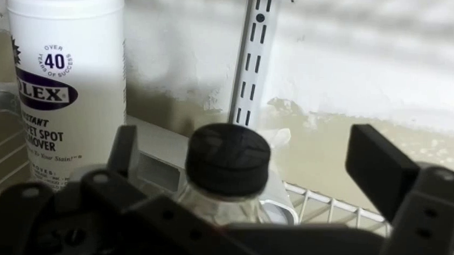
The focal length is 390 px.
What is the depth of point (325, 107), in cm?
40.6
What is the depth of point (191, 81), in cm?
46.1
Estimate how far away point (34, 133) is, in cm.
29.0
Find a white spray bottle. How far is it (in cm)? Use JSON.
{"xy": [71, 52], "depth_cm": 25.7}
